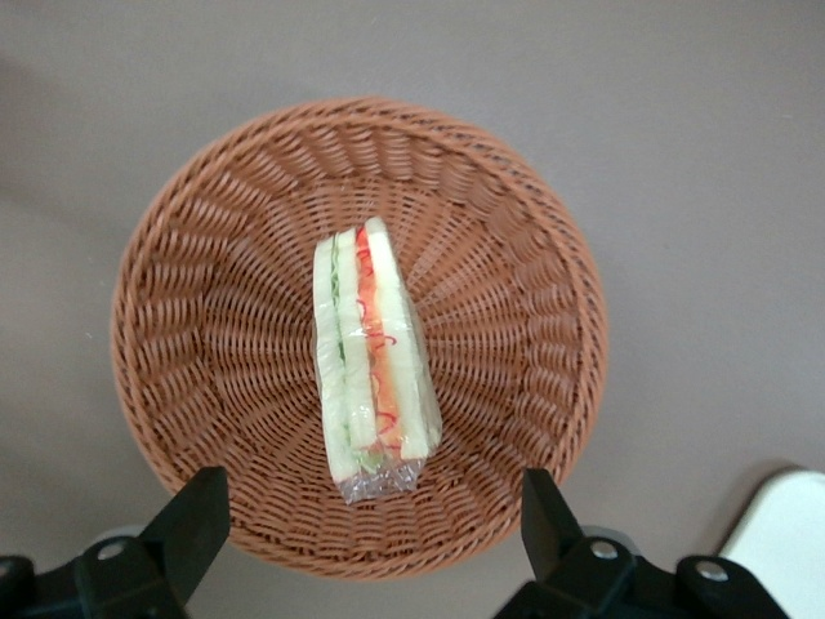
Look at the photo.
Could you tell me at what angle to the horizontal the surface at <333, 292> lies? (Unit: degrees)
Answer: 41°.
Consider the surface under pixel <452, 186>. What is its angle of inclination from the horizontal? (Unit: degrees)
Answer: 60°.
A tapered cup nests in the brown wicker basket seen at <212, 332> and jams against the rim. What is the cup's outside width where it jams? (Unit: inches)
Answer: 10.7in.
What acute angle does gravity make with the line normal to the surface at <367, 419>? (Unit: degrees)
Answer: 40°.
